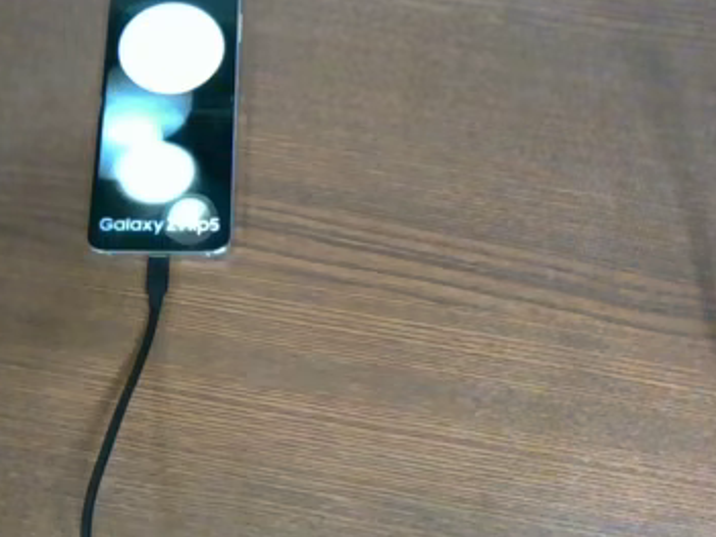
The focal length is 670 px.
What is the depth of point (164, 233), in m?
0.330
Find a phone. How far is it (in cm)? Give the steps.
Pixel: (164, 145)
Edges: (101, 120), (235, 126)
Size in the image = √((235 - 101)² + (126 - 120)²) = 134 px
Physical size ≈ 7.1 cm
Depth = focal length · physical size / size in the image = 670 · 7.1 / 134 = 35.5 cm
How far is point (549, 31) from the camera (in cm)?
37.3
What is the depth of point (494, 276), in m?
0.333
